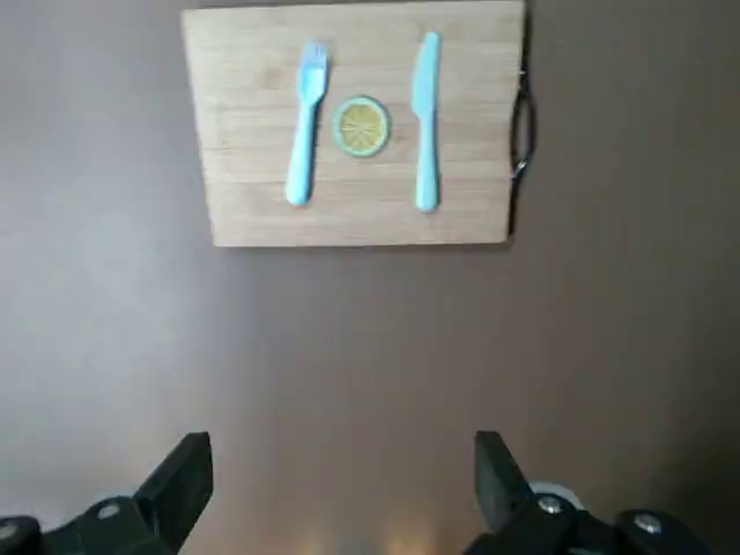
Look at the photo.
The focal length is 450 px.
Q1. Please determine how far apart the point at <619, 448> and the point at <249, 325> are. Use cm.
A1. 52.0 cm.

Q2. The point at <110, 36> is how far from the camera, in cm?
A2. 46.0 cm.

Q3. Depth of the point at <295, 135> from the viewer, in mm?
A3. 473 mm.

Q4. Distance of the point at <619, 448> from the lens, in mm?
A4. 602 mm.

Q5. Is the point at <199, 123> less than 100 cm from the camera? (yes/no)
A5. Yes.

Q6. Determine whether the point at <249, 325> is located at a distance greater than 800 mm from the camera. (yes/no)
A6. No.

